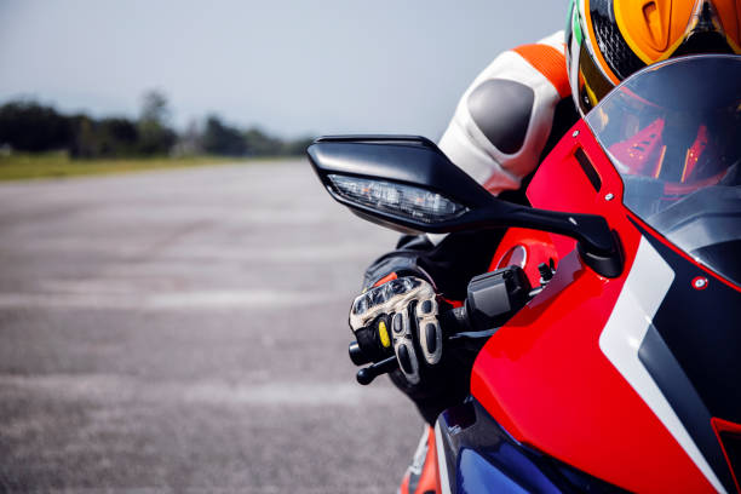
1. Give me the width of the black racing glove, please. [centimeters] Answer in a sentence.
It's about 9.6 cm across.
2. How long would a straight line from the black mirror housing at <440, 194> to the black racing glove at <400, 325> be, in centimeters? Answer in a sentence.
I'd say 19.0 cm.
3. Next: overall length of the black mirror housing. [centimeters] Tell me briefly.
Roughly 26.6 cm at its longest.
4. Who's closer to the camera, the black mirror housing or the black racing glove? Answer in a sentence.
The black mirror housing is nearer.
